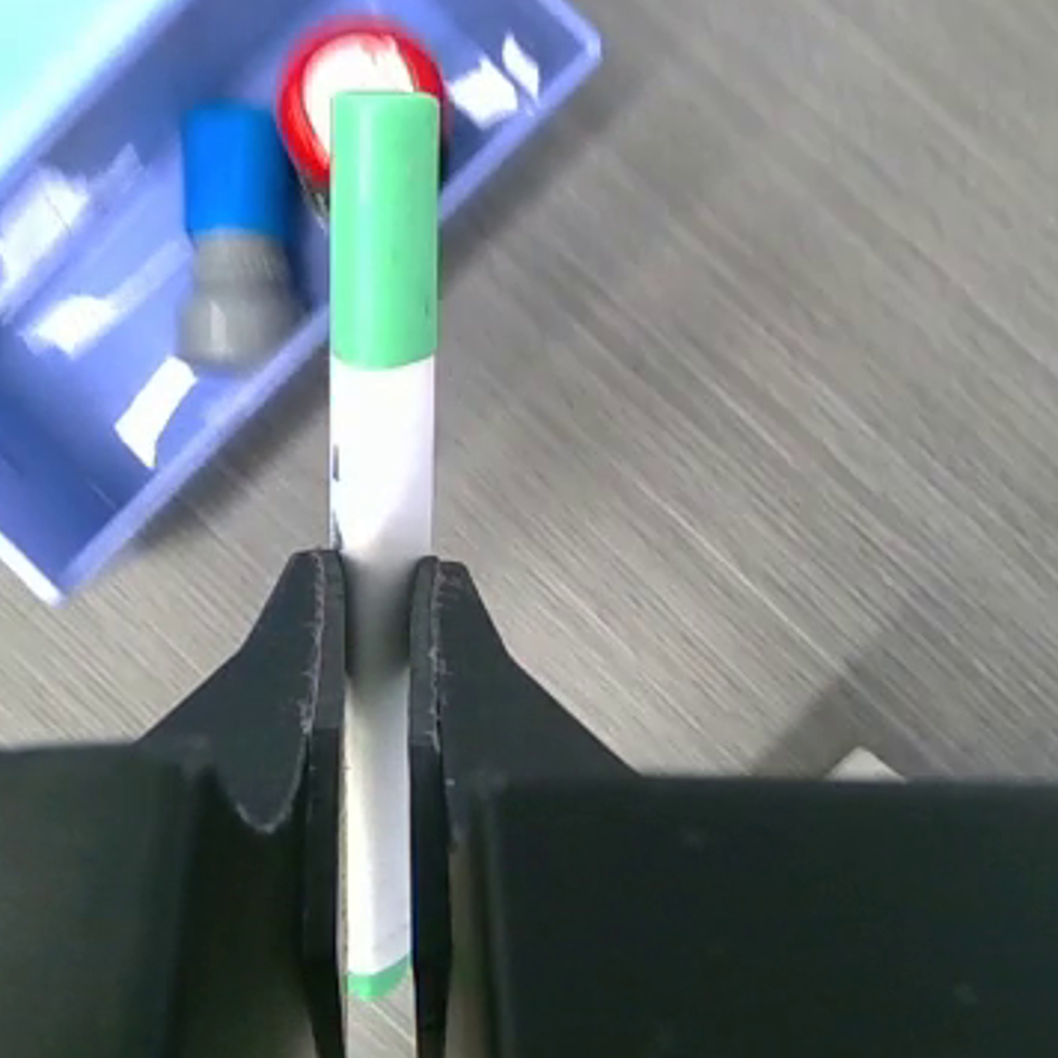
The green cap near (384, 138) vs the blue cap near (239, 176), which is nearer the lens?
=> the green cap
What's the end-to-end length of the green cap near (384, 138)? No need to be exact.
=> approx. 3 cm
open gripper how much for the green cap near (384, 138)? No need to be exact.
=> approx. 1 cm
